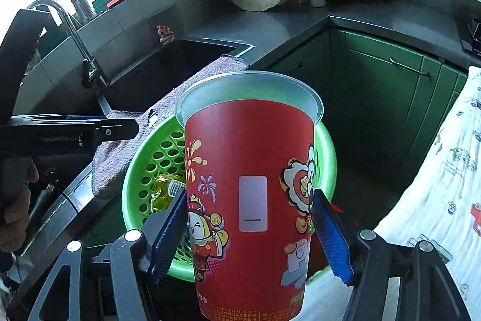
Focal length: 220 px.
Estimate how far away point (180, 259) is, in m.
0.208
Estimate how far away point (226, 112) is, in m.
0.094
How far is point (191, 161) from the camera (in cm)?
10.2
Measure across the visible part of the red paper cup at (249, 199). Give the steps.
True size ≈ 5.9 cm
Edge pixels: (187, 193), (310, 205)
Apparent size = sqrt((310 - 187)^2 + (205 - 193)^2) = 124 px
